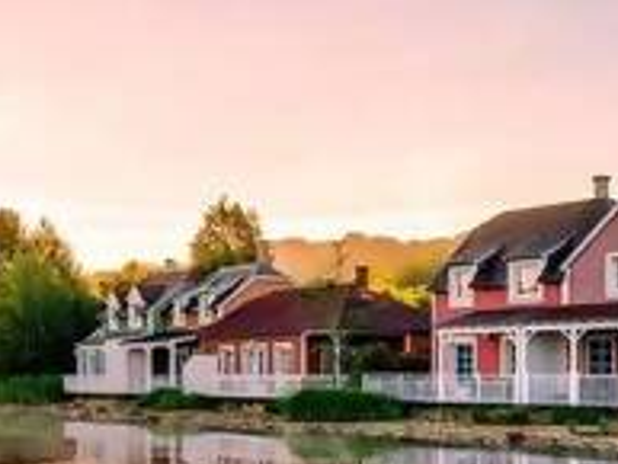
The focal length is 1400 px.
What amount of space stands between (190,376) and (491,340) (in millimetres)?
18062

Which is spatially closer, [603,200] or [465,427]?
[465,427]

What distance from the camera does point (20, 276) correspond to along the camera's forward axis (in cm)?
7654

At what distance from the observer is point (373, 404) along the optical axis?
43745 mm

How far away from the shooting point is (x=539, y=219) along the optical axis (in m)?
48.9

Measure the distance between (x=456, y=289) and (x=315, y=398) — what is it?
6.55 meters

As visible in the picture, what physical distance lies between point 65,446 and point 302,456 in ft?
26.6

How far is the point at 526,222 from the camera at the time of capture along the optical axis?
49.4 meters

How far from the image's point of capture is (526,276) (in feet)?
151

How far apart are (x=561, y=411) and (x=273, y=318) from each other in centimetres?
2053

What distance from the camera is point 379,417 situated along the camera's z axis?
43.1 meters

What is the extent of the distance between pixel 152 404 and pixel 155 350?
11.4m

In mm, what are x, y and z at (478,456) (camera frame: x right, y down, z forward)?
(3852, 5107, 31929)

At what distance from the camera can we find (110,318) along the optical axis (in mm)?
73604

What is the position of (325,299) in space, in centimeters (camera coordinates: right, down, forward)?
(61, 265, 5511)

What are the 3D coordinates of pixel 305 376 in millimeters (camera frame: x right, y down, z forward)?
(-125, 5267, 51077)

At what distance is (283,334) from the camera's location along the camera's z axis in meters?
54.1

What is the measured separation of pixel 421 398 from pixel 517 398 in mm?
3821

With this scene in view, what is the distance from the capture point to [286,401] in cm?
4629
